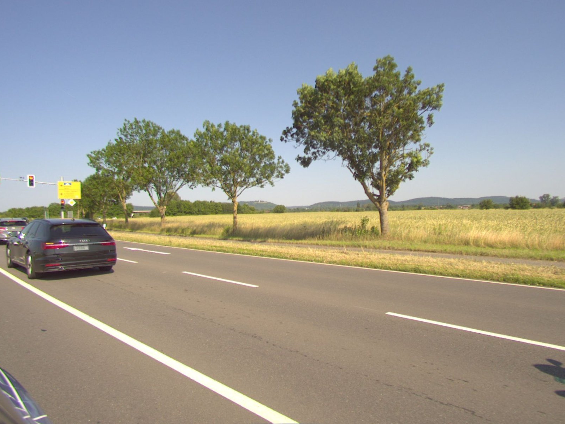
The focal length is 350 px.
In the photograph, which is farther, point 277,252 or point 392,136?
point 392,136

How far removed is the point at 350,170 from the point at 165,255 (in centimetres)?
1258

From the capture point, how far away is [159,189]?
4079cm

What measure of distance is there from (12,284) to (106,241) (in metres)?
2.03

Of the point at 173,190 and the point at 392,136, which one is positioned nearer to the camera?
the point at 392,136

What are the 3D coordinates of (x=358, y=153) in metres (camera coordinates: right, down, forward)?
(3.97, -2.94, 18.24)

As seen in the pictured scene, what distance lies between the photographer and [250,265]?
1098cm

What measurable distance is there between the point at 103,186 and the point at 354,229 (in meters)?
44.8

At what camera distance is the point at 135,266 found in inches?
430

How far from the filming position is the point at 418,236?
18.4 meters

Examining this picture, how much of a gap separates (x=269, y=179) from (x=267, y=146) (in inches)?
108

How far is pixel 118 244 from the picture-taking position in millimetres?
8855

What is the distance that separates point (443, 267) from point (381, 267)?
166cm

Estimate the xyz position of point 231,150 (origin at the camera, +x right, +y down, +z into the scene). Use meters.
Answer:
(-4.48, -5.22, 30.88)

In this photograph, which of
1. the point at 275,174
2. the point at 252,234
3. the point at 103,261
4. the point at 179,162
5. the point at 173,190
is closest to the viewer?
the point at 103,261

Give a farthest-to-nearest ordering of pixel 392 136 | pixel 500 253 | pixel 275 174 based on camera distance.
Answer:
pixel 275 174 → pixel 392 136 → pixel 500 253

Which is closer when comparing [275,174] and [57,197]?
[275,174]

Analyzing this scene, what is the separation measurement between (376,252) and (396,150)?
6749mm

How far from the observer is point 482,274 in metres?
8.50

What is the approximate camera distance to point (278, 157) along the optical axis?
96.8 ft

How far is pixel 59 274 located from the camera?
8260mm

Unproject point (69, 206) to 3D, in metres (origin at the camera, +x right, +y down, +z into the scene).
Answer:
(-25.25, -0.66, 42.36)

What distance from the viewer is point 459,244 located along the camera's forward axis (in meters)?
16.8
